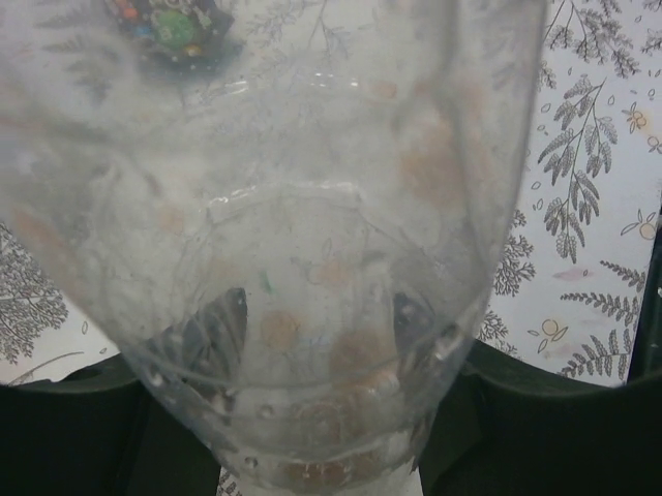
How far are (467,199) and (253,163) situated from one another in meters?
0.113

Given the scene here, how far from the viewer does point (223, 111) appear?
219 mm

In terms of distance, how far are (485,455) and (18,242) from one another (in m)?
0.226

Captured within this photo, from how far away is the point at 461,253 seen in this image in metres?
0.205

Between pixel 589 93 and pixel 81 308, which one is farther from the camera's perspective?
pixel 589 93

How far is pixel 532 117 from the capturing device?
217mm

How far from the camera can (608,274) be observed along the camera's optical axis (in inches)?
7.63

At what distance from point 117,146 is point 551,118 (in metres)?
0.234

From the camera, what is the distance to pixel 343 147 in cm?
21.5

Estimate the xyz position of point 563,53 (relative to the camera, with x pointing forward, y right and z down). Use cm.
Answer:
(22.8, 13.7, -11.3)

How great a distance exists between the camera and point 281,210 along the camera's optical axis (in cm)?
20.7

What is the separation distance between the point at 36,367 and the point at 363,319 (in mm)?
153

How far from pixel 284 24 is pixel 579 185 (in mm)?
185

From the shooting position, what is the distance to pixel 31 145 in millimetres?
215

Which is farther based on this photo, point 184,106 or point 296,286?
point 184,106

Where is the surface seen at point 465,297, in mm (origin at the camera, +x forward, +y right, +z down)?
(199, 70, 22)

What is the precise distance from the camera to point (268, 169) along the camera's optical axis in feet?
0.694

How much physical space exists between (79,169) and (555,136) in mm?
254

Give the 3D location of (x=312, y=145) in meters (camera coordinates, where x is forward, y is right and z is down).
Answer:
(0.214, -0.005, -0.056)

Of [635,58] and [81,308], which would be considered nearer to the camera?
[81,308]

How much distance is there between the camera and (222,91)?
0.729ft
